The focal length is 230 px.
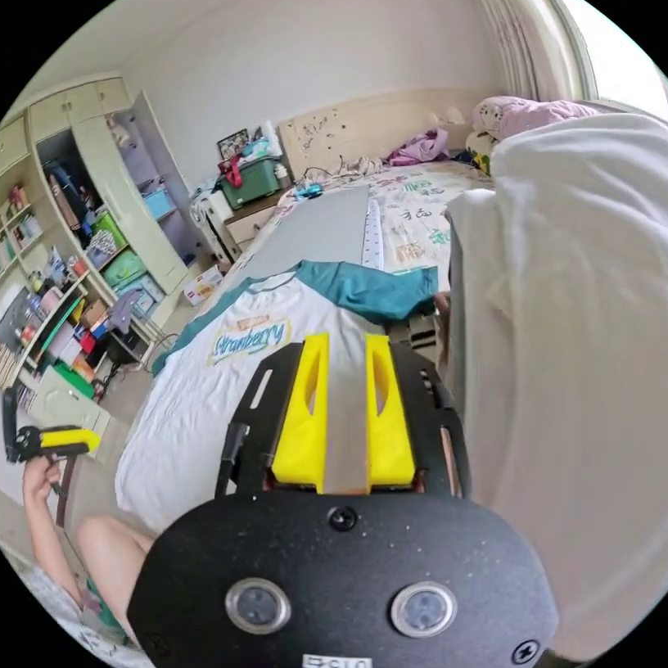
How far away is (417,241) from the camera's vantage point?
69.2cm

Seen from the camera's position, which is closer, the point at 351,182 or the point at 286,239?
the point at 286,239

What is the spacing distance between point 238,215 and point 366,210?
1.600 metres

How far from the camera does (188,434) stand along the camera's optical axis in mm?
427

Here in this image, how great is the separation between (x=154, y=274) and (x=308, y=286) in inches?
103.42

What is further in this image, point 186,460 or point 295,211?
point 295,211

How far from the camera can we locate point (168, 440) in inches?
16.94

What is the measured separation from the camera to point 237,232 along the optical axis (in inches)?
82.40

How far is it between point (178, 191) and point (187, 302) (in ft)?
4.876

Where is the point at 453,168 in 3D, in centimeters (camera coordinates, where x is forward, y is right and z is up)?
(135.9, 89.5, 128.6)

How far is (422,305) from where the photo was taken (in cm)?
45.3

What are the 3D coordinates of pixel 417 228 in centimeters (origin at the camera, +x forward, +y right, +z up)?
(75.0, 29.9, 38.2)

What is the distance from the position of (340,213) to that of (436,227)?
567 millimetres

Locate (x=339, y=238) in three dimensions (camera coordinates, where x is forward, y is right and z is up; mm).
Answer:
(863, 18, 374)

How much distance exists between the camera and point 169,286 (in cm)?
241.1

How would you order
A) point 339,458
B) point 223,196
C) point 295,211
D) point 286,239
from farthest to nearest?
1. point 223,196
2. point 295,211
3. point 286,239
4. point 339,458

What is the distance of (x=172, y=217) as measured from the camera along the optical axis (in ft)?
8.117

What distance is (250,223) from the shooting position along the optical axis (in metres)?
2.014

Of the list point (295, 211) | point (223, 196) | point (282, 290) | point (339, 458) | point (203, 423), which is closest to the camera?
point (339, 458)

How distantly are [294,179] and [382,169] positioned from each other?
960 mm

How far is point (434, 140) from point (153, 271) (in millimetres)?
3256

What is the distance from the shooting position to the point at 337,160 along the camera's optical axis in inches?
76.96

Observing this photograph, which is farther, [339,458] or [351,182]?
[351,182]
